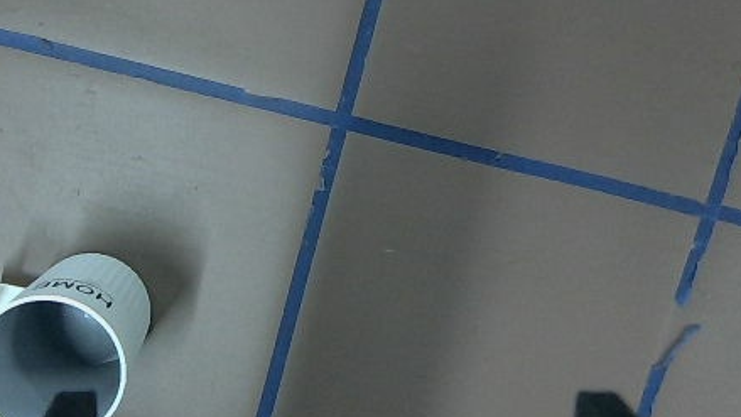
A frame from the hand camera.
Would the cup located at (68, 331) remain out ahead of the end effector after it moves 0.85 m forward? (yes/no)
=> No
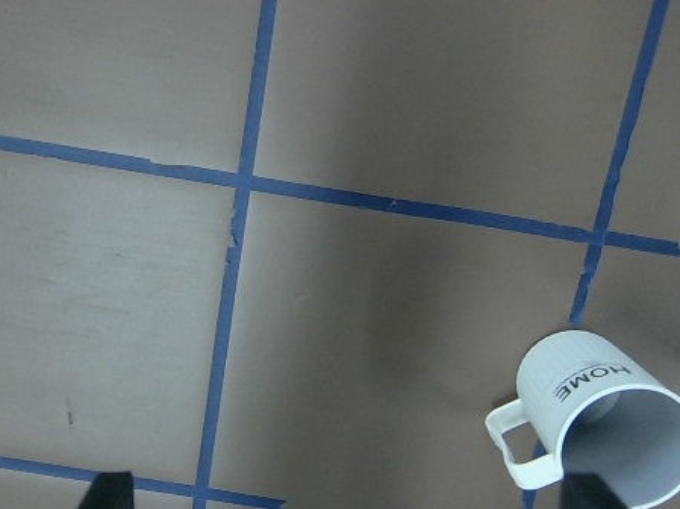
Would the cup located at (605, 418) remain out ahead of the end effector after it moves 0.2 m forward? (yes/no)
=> Yes
